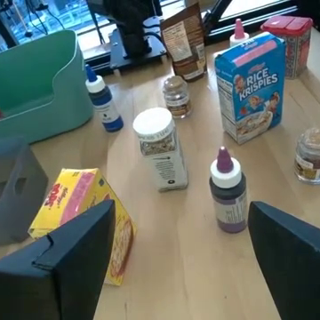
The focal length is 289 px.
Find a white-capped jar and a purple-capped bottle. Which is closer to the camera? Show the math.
White-capped jar: at (159, 146), depth ≈ 32.6 cm
Purple-capped bottle: at (228, 190), depth ≈ 27.0 cm
Comparison: 27.0 < 32.6
Closer to the camera: purple-capped bottle
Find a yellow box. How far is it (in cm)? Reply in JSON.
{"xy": [64, 197], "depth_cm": 25.3}
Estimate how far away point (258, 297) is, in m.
0.275
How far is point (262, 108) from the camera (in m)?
0.380
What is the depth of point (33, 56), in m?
0.600
